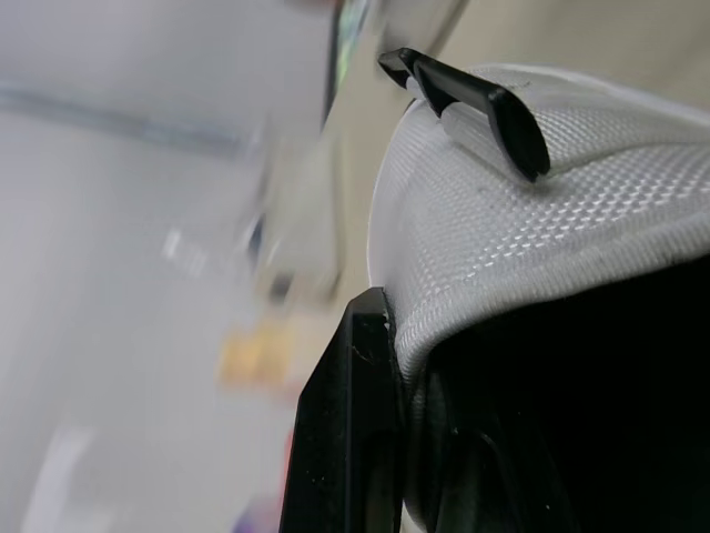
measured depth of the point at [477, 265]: 62mm
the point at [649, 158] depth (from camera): 63mm
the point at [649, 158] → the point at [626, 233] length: 16mm
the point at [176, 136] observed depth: 791mm
